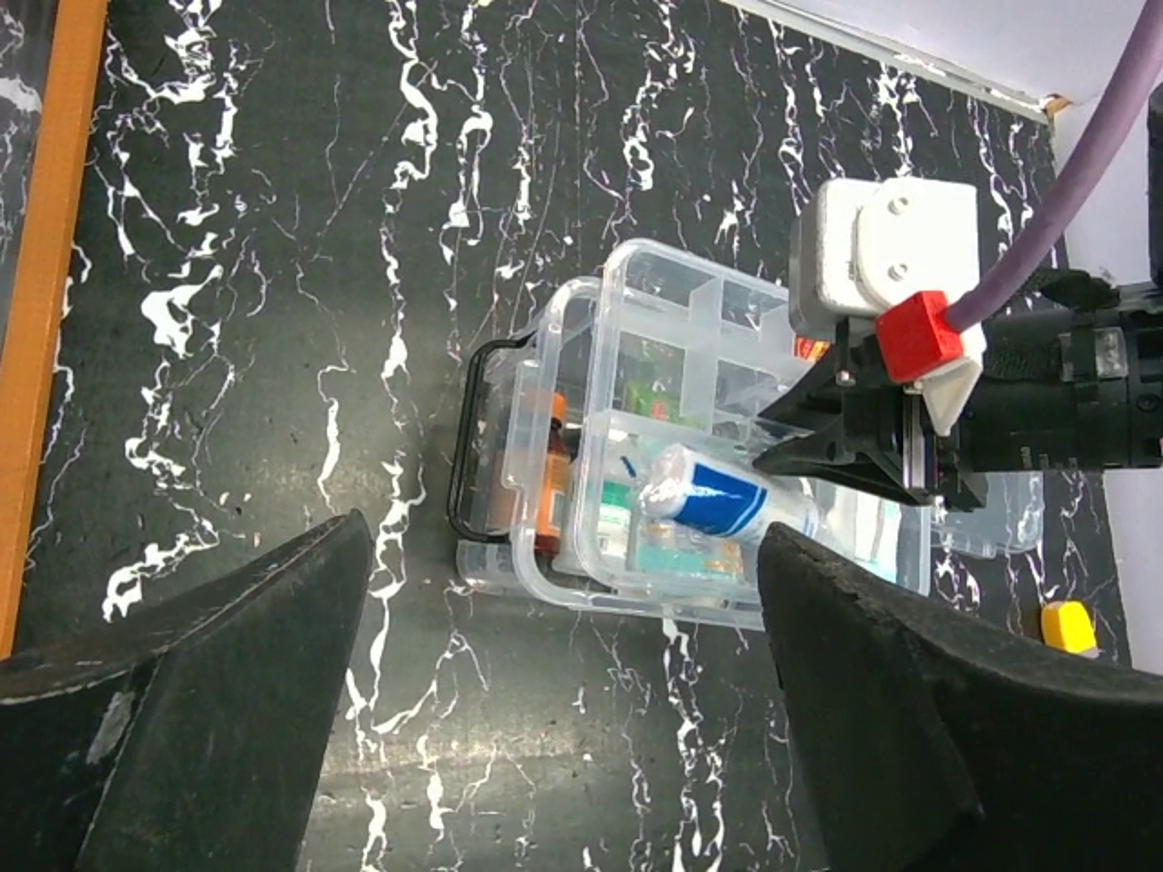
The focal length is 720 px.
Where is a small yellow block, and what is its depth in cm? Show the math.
Pixel: (1067, 631)
Endpoints: (1042, 628), (1093, 628)
Size in the image = 1093 - 1042 = 51 px
Real size ≈ 4.6 cm
Depth = focal length · real size / size in the image = 720 · 4.6 / 51 = 64.9 cm
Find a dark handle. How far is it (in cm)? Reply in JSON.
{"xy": [475, 382], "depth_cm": 39.9}
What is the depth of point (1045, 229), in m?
0.146
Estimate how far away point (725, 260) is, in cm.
56.2
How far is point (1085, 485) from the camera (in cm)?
70.4
